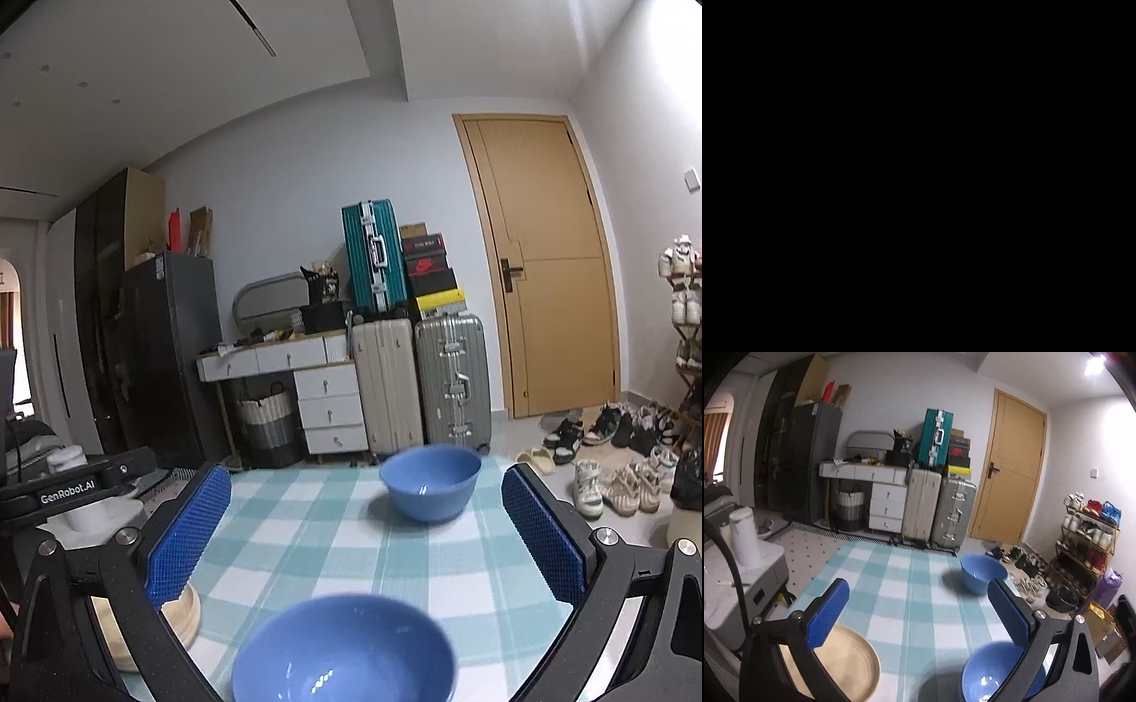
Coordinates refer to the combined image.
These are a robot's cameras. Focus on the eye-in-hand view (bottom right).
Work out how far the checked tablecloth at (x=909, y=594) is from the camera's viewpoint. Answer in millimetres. 437 mm.
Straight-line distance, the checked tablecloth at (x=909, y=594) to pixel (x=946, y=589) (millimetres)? 118 mm.
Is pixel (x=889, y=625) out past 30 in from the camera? No.
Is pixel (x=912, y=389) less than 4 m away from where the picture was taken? Yes.
